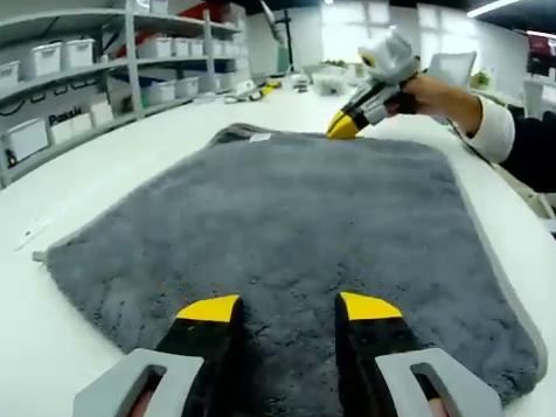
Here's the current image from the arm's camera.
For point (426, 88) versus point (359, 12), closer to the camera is point (426, 88).
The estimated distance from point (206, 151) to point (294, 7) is 6.64 metres.
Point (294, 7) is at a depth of 4.74 metres.
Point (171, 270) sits 0.14 metres from the camera.
